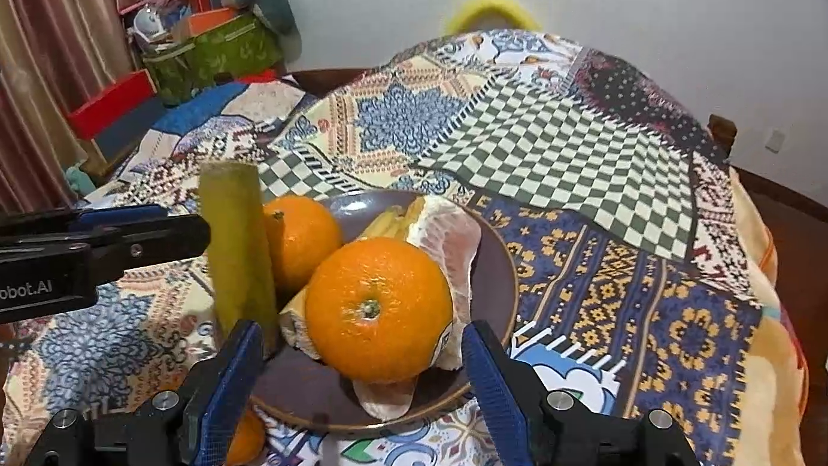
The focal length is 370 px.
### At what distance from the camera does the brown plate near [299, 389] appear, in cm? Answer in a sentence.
The brown plate near [299, 389] appears at a camera distance of 18.4 centimetres.

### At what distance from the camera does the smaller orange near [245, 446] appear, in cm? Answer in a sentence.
The smaller orange near [245, 446] appears at a camera distance of 15.5 centimetres.

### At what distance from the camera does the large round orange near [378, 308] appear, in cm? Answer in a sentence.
The large round orange near [378, 308] appears at a camera distance of 13.5 centimetres.

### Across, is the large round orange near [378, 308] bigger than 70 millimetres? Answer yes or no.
no

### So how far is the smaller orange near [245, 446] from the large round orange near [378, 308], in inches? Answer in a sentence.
Measured point to point, the smaller orange near [245, 446] and the large round orange near [378, 308] are 4.0 inches apart.

